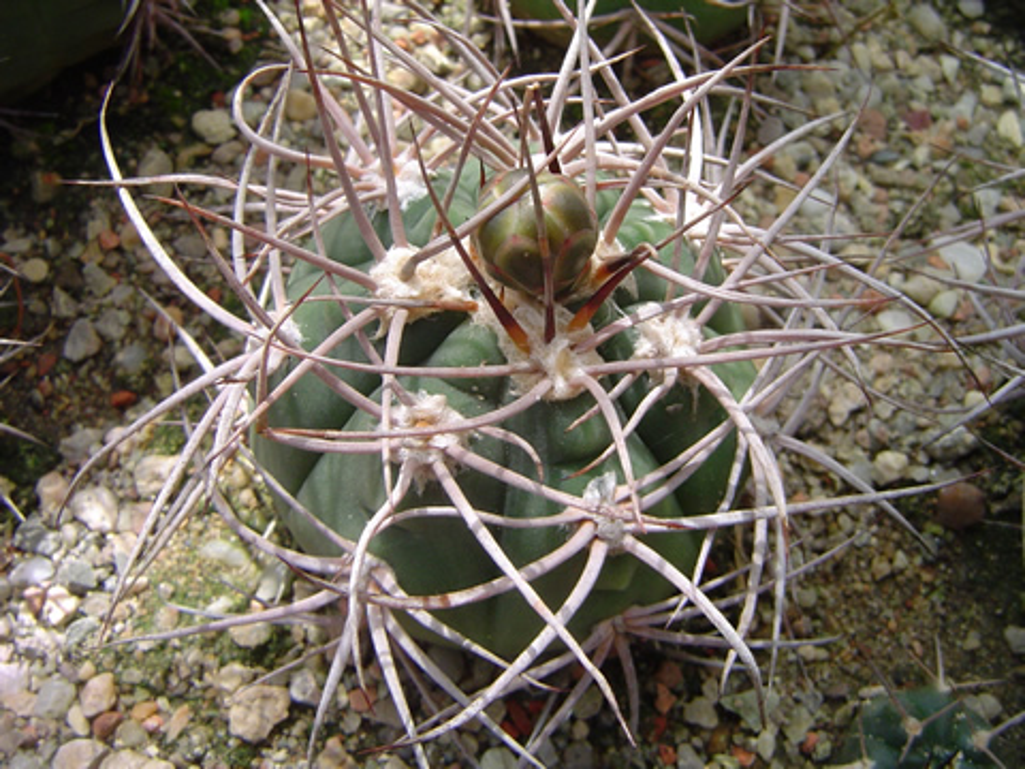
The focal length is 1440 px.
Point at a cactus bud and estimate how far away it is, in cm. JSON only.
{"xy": [522, 233], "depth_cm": 21.8}
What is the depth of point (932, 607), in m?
0.32
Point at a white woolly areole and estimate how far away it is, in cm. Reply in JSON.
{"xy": [543, 353], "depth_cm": 23.2}
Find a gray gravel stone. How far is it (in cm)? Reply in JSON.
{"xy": [257, 712], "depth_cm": 29.4}
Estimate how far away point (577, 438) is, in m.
0.24
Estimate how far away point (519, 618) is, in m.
0.25
